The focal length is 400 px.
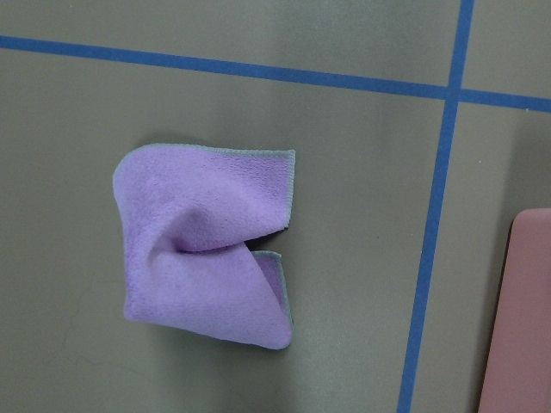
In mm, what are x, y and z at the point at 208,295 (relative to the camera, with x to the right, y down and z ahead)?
(-42, 56, 248)

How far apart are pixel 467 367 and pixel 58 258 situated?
1.141 ft

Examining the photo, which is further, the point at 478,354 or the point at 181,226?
the point at 478,354

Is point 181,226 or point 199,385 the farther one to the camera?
point 199,385

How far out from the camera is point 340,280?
32.0cm

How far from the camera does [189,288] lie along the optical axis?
24.1 centimetres

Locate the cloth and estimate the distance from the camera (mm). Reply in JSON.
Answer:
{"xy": [202, 249], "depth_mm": 285}

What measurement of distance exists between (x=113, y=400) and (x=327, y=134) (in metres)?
0.288

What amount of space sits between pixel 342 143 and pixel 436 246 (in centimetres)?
11.0

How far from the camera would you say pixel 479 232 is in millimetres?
311

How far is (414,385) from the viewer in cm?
31.9

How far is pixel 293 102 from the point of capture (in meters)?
0.318

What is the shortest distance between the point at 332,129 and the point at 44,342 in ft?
0.996

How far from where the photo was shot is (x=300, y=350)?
0.325 metres

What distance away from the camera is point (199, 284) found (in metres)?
0.247

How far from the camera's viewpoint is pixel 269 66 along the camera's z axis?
0.318 meters

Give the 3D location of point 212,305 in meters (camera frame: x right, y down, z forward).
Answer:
(-0.040, 0.062, 0.248)

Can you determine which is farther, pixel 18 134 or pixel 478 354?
pixel 18 134
